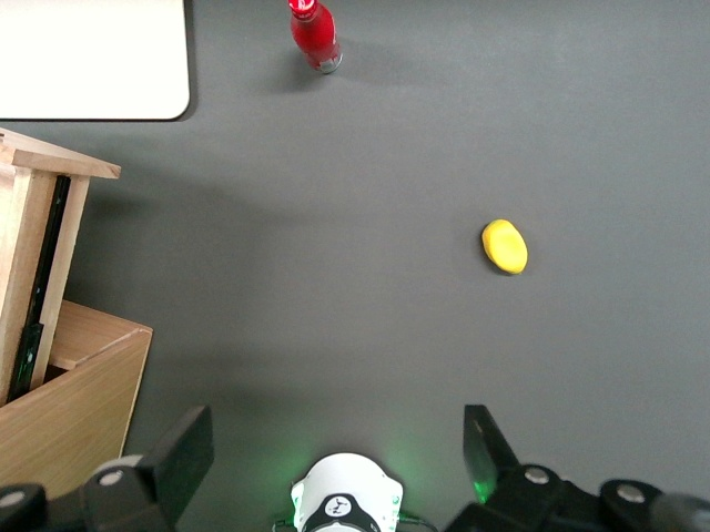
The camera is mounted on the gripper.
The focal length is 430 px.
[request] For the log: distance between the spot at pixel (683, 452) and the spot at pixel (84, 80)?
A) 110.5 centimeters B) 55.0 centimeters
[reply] A
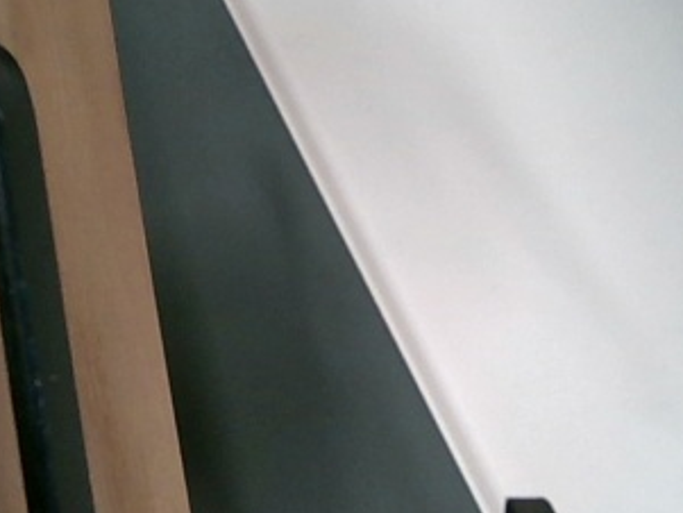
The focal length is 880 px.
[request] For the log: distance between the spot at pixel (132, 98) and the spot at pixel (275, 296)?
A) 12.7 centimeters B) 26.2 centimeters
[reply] A
